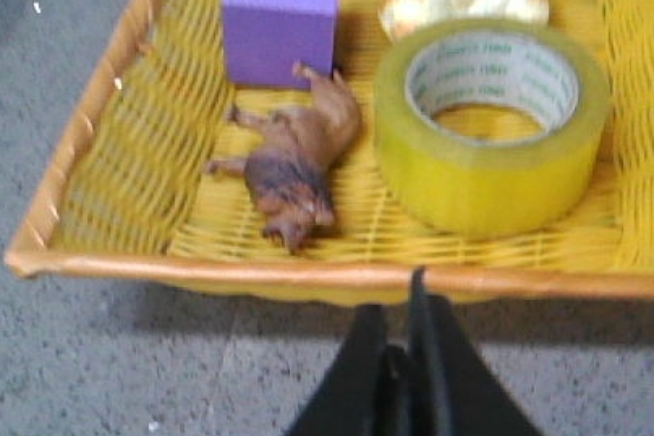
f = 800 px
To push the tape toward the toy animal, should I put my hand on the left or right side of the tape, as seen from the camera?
right
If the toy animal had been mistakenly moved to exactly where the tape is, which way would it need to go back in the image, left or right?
left
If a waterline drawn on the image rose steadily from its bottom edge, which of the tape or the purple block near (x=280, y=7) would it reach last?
the purple block
